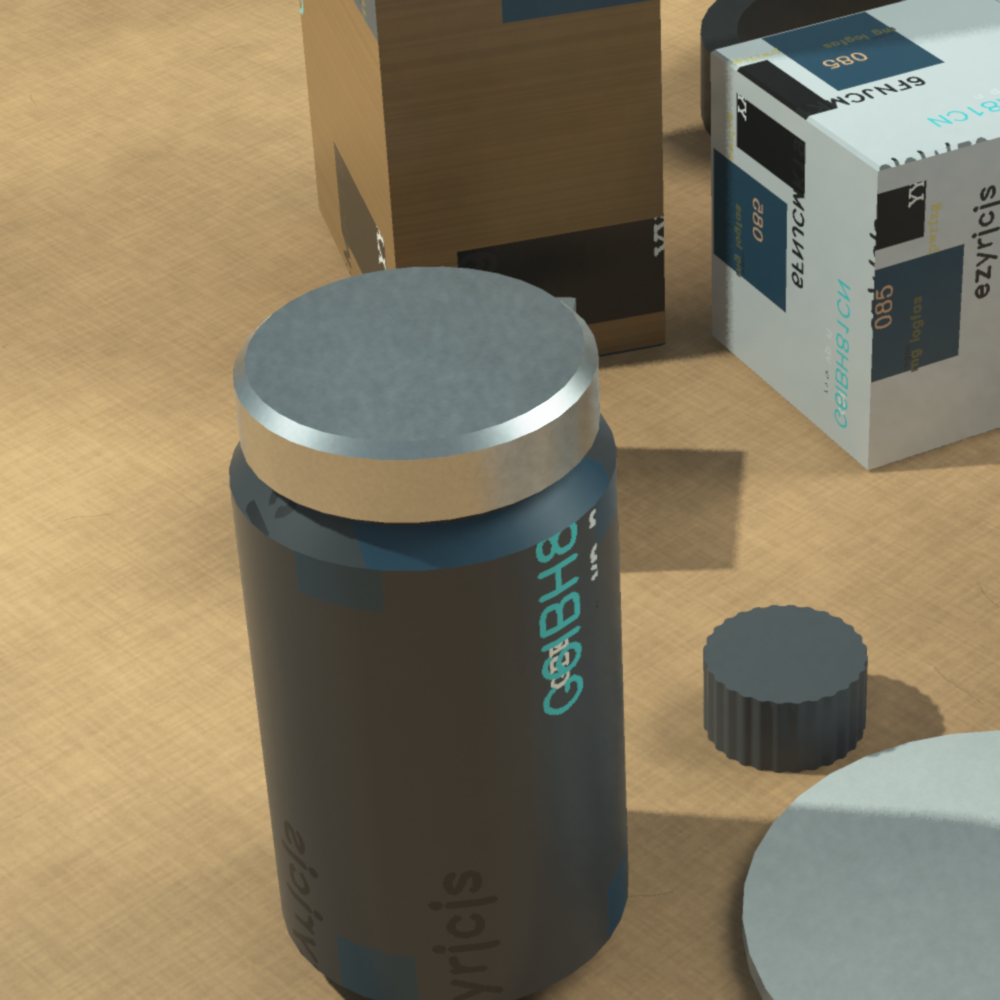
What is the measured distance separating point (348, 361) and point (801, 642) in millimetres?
137

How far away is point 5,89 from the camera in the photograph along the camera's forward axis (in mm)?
776

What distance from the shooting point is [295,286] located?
0.672m

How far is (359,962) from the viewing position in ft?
1.479

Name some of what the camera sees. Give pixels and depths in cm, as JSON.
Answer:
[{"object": "cap", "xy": [785, 688], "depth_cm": 50.2}]

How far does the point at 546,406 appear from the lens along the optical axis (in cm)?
40.1

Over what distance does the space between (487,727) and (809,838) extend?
0.091 metres

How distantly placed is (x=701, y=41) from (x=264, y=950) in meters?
0.337

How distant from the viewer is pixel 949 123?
56.4 cm

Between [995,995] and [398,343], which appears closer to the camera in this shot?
[398,343]

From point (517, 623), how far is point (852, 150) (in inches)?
7.29

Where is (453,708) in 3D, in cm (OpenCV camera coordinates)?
(-0.7, 3.2, 41.6)

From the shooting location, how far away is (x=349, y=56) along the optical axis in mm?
616

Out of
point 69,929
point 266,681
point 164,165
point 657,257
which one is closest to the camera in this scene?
point 266,681

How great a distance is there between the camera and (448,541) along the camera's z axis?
1.320 ft

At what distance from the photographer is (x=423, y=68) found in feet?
1.916

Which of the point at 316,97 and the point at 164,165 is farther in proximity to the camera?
the point at 164,165

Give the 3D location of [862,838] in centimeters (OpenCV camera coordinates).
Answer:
(6.5, 6.1, 48.5)
